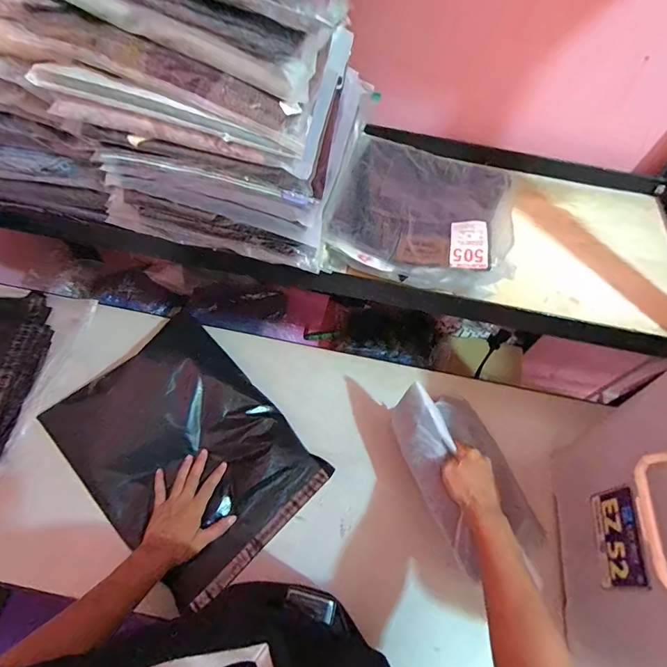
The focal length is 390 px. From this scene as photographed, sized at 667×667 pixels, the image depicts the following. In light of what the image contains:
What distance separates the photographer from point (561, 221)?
2.415 feet

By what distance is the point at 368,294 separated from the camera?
51.78 inches

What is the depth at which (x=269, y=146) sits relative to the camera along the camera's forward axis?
0.415m

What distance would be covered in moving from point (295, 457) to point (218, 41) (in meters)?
0.541

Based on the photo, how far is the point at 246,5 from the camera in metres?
0.350

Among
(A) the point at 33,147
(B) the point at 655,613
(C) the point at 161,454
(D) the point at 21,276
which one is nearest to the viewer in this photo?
(B) the point at 655,613

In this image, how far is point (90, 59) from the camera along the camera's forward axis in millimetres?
372

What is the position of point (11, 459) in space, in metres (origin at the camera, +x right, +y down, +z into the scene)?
(-0.487, 0.191, 0.594)

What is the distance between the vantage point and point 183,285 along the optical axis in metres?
1.211

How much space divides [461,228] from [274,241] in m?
0.288

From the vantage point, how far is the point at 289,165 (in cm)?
43.7

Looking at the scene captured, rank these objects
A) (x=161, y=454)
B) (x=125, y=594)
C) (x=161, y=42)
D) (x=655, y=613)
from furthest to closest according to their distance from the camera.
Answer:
(x=161, y=454)
(x=125, y=594)
(x=655, y=613)
(x=161, y=42)

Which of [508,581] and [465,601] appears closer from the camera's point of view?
[508,581]

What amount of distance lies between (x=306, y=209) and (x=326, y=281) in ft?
2.588

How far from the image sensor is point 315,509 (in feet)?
1.982

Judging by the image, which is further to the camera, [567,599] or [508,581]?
[567,599]

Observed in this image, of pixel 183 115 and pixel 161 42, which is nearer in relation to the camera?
pixel 161 42

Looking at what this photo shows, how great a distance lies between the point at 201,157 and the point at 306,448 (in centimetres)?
44.2

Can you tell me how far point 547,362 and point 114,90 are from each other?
1548 millimetres

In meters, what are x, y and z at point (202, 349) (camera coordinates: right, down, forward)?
(-0.220, 0.028, 0.662)

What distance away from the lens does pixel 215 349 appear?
66.5 cm

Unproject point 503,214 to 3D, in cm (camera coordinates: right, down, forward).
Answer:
(28.2, -19.7, 65.0)

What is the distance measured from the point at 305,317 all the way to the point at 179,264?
0.436 m
